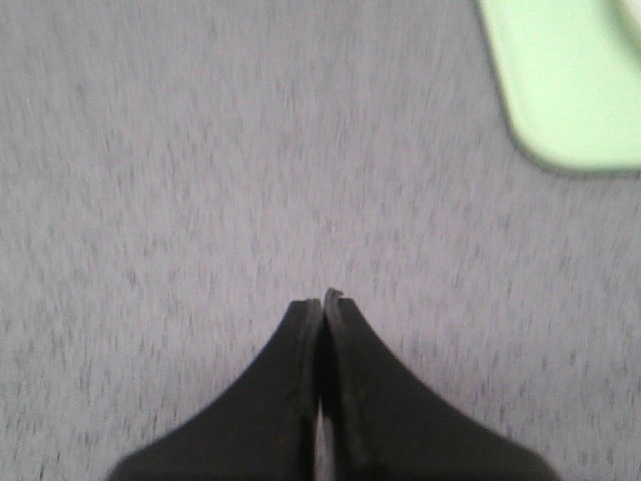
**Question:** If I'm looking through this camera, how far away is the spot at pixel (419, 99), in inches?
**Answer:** 12 inches

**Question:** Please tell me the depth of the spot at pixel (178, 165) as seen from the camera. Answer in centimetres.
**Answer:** 29 centimetres

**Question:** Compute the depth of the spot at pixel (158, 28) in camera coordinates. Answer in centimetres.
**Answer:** 35 centimetres

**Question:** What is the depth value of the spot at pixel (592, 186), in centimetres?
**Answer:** 28 centimetres

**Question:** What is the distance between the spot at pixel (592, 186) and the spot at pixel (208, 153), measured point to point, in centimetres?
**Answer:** 22 centimetres

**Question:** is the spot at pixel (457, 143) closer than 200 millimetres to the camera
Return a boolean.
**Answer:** False

